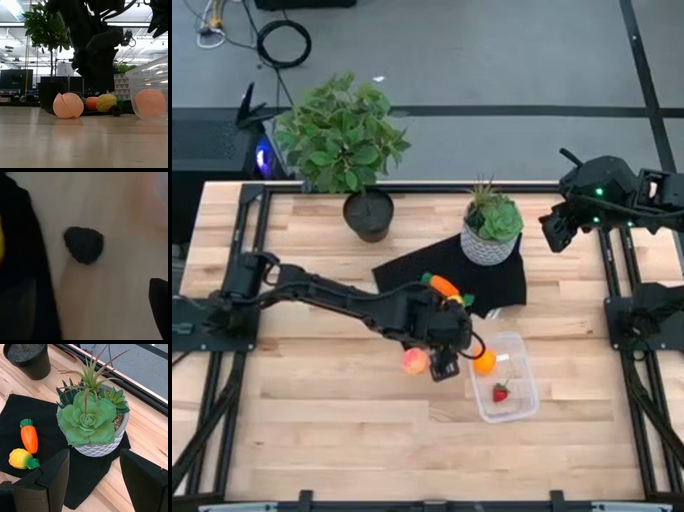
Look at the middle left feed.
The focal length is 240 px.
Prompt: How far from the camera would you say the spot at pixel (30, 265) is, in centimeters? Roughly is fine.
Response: 16 centimeters

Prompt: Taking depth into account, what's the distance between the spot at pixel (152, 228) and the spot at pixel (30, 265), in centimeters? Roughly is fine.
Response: 9 centimeters

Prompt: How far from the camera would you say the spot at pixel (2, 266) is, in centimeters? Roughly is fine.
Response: 15 centimeters

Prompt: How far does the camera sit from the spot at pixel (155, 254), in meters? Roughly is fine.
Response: 0.16 meters

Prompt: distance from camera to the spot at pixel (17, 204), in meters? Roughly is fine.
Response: 0.15 meters

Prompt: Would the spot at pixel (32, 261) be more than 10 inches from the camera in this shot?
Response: No

